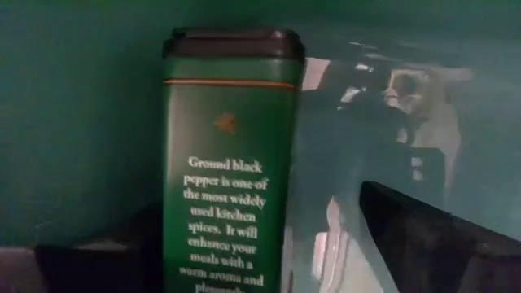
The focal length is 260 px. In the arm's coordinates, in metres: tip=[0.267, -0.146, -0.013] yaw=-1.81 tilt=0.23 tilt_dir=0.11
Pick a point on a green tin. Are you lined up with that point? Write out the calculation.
Green tin: at (232, 163)
Where the gripper would land: (286, 194)
Offset right in the image ≈ -0.013 m
Offset up in the image ≈ 0.023 m
Image right, in the arm's axes = (cos(yaw), sin(yaw)) = (cos(-1.81), sin(-1.81)) = (-0.237, -0.972)
Image up, in the arm's axes = (-sin(yaw), cos(yaw)) = (0.972, -0.237)
Move = offset right × image right + offset up × image up = -0.013 × (-0.237, -0.972) + 0.023 × (0.972, -0.237) = (0.025, 0.007) m
Target = tip + move = (0.267, -0.146) + (0.025, 0.007) = (0.292, -0.139) m
Distance to move = √(0.025² + 0.007²) = 0.026 m
Lined up (within 0.02 m)? 0.026 ≥ 0.02, so no
